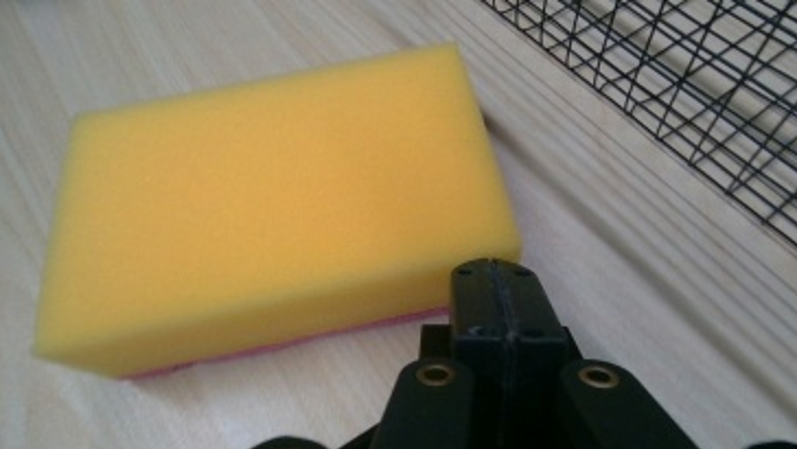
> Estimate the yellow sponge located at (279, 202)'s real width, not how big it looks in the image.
roughly 7.2 cm
